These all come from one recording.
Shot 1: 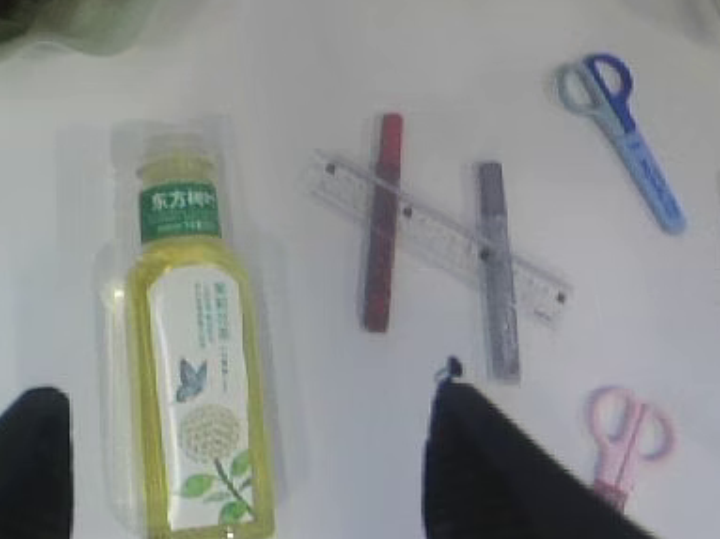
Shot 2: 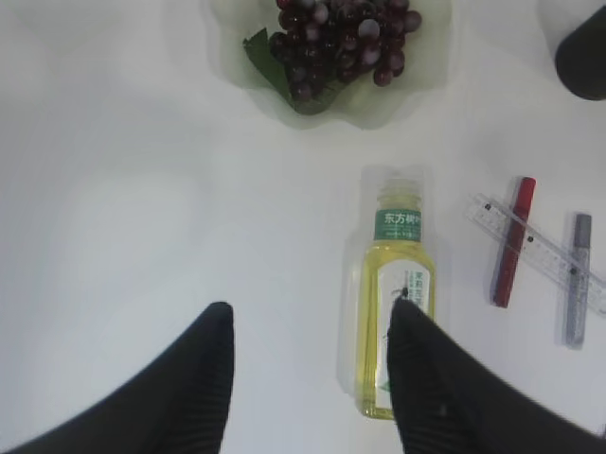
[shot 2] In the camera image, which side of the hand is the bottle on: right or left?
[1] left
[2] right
2
